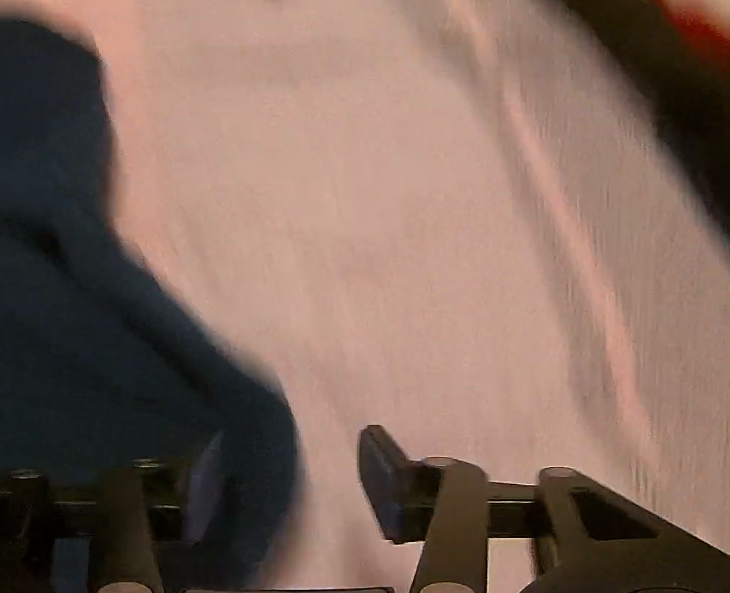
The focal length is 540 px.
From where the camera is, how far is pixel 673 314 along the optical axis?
1.171 ft

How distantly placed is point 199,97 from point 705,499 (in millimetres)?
421

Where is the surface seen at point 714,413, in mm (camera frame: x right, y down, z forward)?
(255, 80, 332)

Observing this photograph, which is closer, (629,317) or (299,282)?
(299,282)

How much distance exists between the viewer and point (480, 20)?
43.5 cm

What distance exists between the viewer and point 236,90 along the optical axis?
331 millimetres

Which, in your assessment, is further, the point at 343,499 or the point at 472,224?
the point at 472,224

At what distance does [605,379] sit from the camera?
0.315 meters

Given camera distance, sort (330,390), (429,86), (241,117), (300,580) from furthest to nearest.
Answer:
(429,86) → (241,117) → (330,390) → (300,580)

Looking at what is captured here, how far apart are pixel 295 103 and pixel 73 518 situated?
304 mm

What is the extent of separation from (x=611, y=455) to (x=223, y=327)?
23.1cm

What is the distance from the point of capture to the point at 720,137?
0.372 metres

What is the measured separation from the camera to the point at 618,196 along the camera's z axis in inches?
15.45

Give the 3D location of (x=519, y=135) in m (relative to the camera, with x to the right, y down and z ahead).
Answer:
(0.115, -0.117, 0.381)

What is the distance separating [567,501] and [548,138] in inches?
14.24

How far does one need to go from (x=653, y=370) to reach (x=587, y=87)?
0.848 ft

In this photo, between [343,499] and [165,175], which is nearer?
[343,499]

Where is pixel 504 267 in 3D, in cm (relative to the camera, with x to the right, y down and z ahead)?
(8.3, -1.7, 32.1)

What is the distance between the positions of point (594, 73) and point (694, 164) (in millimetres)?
122

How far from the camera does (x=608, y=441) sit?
0.972 ft

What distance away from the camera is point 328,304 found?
0.274 m

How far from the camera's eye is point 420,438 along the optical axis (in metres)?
0.258

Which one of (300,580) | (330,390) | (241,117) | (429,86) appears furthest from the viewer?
(429,86)
